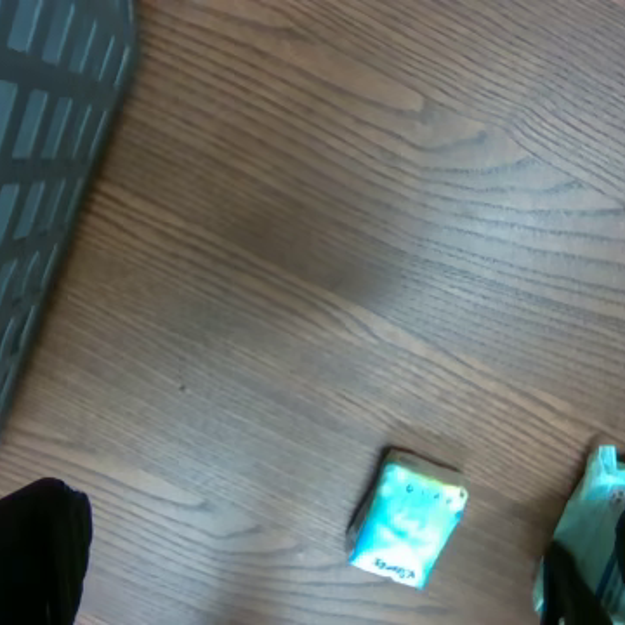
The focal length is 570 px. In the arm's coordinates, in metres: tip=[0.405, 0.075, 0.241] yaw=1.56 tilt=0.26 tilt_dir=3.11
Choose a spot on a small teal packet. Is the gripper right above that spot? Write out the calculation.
Small teal packet: at (412, 509)
Where the gripper would land: (344, 289)
Gap right in the image ≈ 0.042 m
Gap up in the image ≈ -0.129 m
Image right, in the arm's axes = (cos(yaw), sin(yaw)) = (cos(1.56), sin(1.56)) = (0.011, 1.000)
Image up, in the arm's axes = (-sin(yaw), cos(yaw)) = (-1.000, 0.011)
Move = gap right × image right + gap up × image up = 0.042 × (0.011, 1.000) + (-0.129) × (-1.000, 0.011) = (0.129, 0.041) m
Target = tip + move = (0.405, 0.075) + (0.129, 0.041) = (0.534, 0.116) m
Length of the move = √(0.129² + 0.041²) = 0.135 m
Lined up (within 0.02 m)? 0.135 ≥ 0.02, so no
